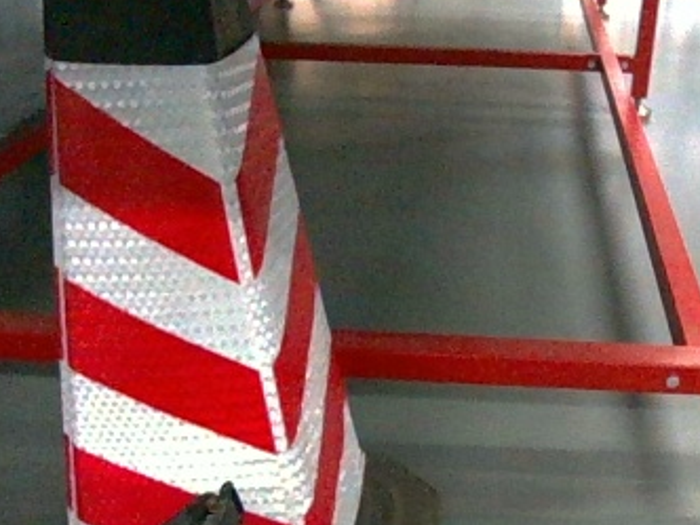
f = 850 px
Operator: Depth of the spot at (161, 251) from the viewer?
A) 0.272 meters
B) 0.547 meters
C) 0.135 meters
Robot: B
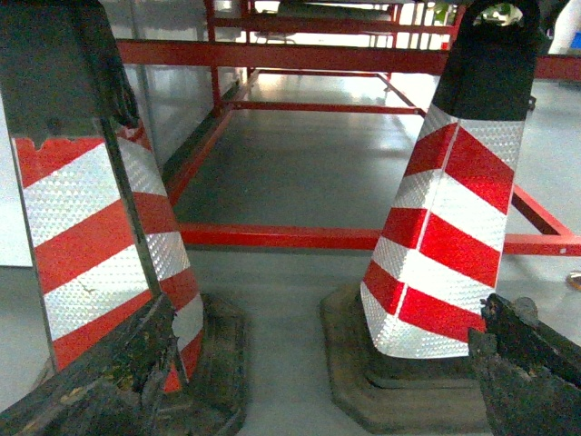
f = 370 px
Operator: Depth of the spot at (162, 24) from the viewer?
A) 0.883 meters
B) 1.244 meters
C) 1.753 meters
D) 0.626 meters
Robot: B
